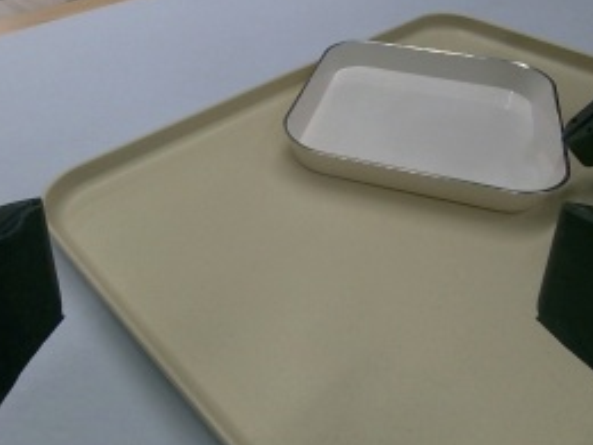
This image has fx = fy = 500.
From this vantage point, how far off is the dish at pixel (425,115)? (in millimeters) About 328 millimeters from the camera.
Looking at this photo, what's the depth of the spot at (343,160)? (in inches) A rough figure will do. About 11 inches.
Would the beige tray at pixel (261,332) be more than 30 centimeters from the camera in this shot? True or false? False.
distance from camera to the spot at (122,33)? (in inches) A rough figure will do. That's 17 inches.
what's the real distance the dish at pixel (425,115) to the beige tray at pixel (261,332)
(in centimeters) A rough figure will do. Looks like 20 centimeters.
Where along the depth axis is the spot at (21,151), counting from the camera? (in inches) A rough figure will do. About 11 inches from the camera.
